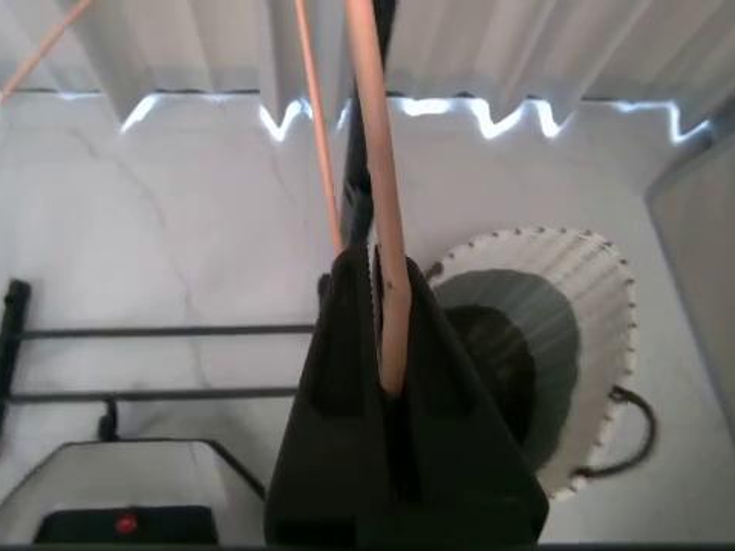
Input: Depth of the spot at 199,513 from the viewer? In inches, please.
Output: Somewhere near 28.3in.
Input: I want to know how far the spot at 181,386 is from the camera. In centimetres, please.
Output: The camera is 106.5cm from the spot at 181,386.
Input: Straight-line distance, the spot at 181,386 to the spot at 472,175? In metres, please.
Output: Close to 0.907m.
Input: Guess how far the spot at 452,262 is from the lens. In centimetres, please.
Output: I'd estimate 74.4cm.
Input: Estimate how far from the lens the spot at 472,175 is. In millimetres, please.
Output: The spot at 472,175 sits about 1350mm away.
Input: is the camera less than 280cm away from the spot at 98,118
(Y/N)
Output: Y
